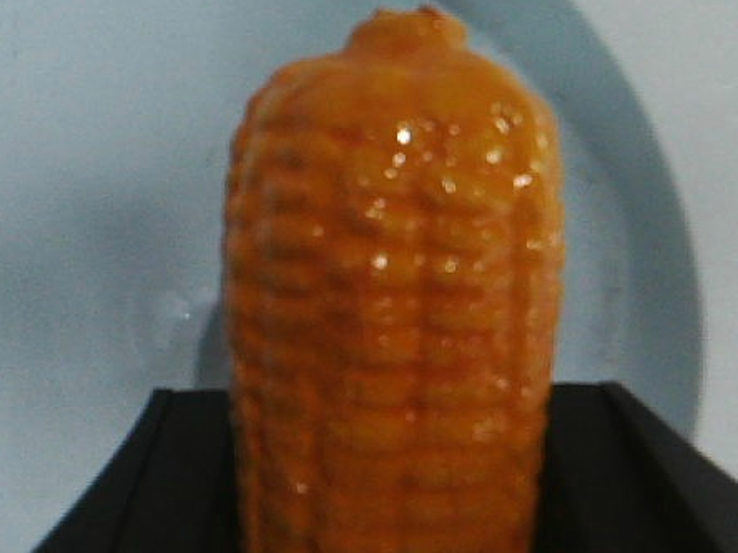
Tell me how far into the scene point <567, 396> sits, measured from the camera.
4.3 in.
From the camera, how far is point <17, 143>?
6.2 in.
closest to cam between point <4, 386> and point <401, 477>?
Point <401, 477>.
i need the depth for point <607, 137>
6.2 in.
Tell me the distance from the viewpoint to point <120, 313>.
6.4 in.
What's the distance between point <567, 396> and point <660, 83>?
3.5 in.
